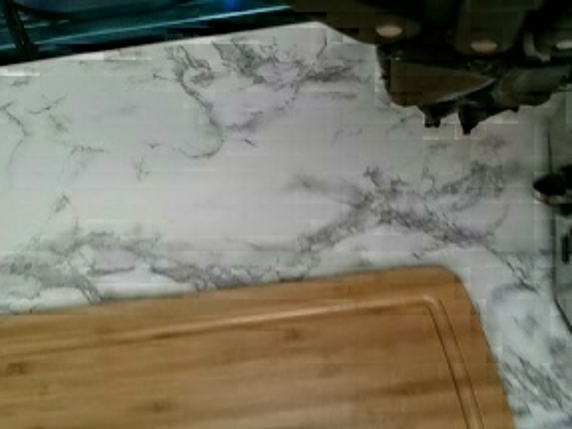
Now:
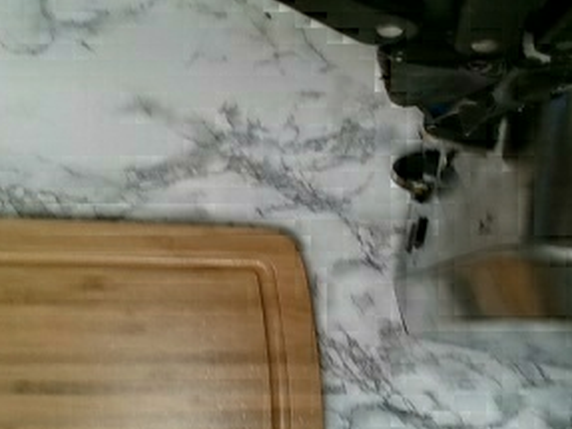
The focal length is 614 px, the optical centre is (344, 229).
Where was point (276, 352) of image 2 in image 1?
[460, 378]
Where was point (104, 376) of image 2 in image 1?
[314, 416]
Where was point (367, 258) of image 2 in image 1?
[521, 282]
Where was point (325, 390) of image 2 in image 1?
[512, 412]
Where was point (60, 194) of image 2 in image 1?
[249, 266]
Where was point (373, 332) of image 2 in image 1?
[544, 351]
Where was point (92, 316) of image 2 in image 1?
[295, 364]
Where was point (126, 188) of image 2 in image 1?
[301, 253]
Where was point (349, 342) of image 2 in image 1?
[523, 364]
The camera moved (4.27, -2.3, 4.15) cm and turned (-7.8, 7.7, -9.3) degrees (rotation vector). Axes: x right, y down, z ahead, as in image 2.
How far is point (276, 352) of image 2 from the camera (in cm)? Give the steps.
Same point in image 1: (460, 378)
Lens distortion: small
With the camera's turn undone = (460, 378) rotated by (7.8, -7.7, 9.3) degrees = (357, 300)
Disparity in x = 357 − 276 = 81 px
Pixels from centre = 357 − 344 = 13 px
Depth = (focal length × move right − pixels from centre × move ahead) / disparity = (614 × 4.27 − 13 × 4.15) / 81 = (2621.78 − 53.95) / 81 = 2567.83 / 81 = 31.7 cm
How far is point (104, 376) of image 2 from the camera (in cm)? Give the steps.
Same point in image 1: (314, 416)
Lens distortion: small
With the camera's turn undone = (314, 416) rotated by (7.8, -7.7, 9.3) degrees = (210, 317)
Disparity in x = 210 − 104 = 106 px
Pixels from centre = 210 − 344 = -134 px
Depth = (focal length × move right − pixels from centre × move ahead) / disparity = (614 × 4.27 − (-134) × 4.15) / 106 = (2621.78 − (-556.1)) / 106 = 3177.88 / 106 = 30.0 cm
